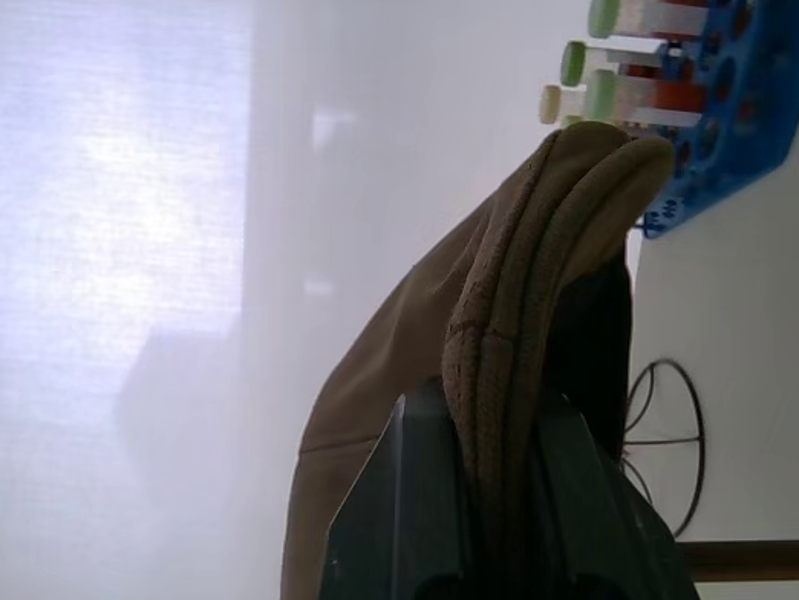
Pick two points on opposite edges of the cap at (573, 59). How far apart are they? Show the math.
True span ≈ 3.4 cm
Endpoints: (573, 42), (573, 86)
Span in pixels = 86 - 42 = 44 px
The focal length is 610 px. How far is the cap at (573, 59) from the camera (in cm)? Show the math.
Distance = focal length * true span / span in pixels = 610 * 3.4 / 44 = 47.1 cm
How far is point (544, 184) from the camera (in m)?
0.08
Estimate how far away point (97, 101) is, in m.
0.69
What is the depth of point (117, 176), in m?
0.71
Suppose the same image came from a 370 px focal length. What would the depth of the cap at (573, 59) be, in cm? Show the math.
Distance = focal length * true span / span in pixels = 370 * 3.4 / 44 = 28.6 cm
